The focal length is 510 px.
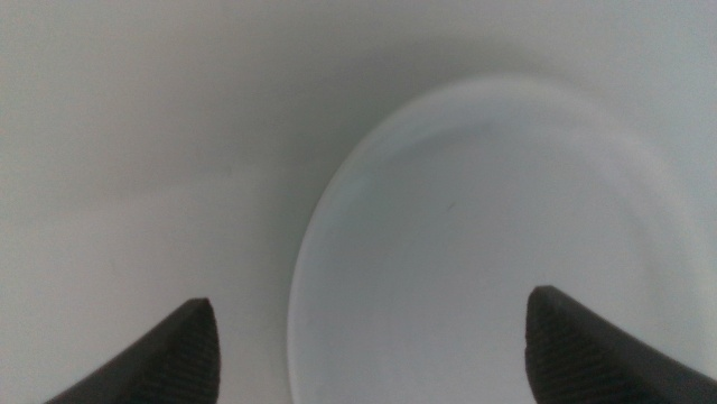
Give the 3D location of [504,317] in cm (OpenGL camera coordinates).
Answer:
(6.2, -4.9, -21.7)

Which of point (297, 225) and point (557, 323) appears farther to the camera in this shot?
point (297, 225)

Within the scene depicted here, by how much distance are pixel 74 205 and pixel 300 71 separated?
0.326 ft

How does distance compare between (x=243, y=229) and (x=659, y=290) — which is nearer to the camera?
(x=243, y=229)

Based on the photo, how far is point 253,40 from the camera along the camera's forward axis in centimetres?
20.7

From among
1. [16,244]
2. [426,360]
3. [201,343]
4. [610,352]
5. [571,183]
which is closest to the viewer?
[610,352]

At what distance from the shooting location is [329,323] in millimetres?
194

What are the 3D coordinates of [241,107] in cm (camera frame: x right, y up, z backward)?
(-4.7, 3.8, -20.3)

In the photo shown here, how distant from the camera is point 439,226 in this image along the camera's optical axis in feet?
0.70

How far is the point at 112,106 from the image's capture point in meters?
0.19

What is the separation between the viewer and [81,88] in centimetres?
18.6

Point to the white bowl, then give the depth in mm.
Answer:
[493,247], 221 mm

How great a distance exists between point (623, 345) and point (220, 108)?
0.16 m

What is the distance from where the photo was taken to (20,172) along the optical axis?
17.6cm

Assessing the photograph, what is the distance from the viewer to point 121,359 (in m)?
0.09

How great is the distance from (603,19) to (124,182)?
0.802ft

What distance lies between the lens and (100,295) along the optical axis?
0.578 ft

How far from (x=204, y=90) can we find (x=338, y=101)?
0.177ft
